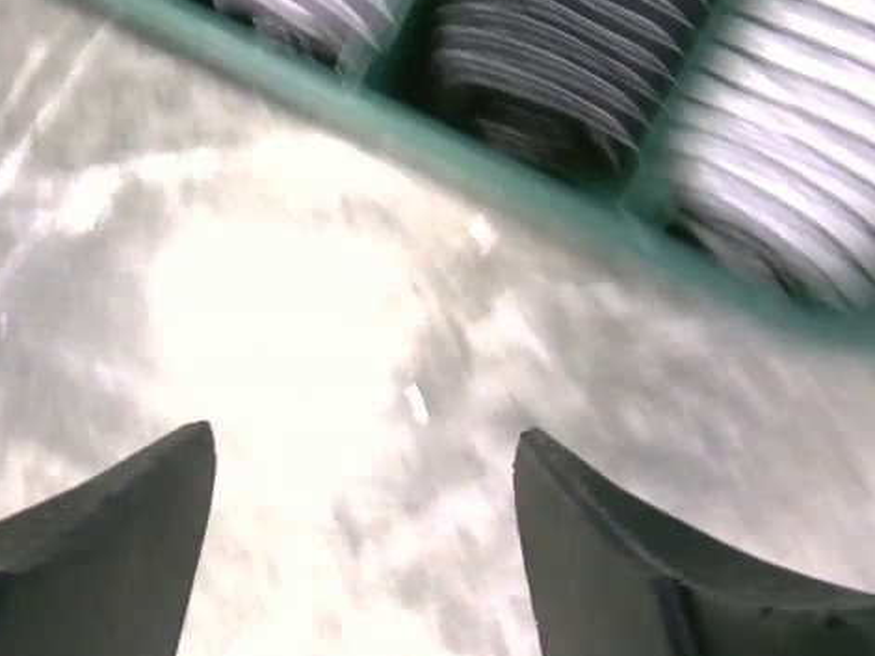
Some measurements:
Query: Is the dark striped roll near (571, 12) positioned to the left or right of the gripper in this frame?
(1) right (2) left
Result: 1
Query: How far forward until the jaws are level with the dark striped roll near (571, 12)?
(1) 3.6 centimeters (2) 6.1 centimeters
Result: 2
